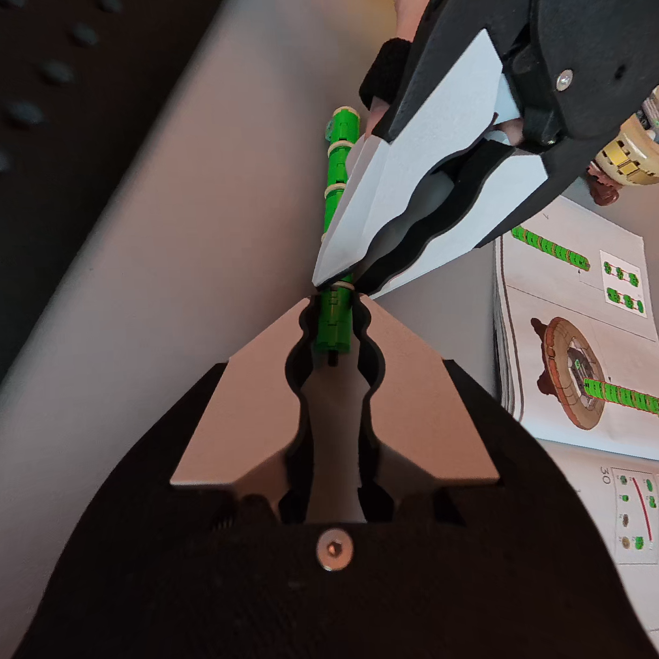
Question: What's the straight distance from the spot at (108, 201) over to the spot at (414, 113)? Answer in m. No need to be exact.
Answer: Around 0.13 m.

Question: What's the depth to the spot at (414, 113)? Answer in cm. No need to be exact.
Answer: 10 cm.

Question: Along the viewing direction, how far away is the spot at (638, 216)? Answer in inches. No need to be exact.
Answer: The depth is 11 in.

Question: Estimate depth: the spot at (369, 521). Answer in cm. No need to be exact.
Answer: I'd estimate 14 cm.

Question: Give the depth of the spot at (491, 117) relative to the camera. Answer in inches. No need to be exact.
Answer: It's roughly 4 in from the lens.

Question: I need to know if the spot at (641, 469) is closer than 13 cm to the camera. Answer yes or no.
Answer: no

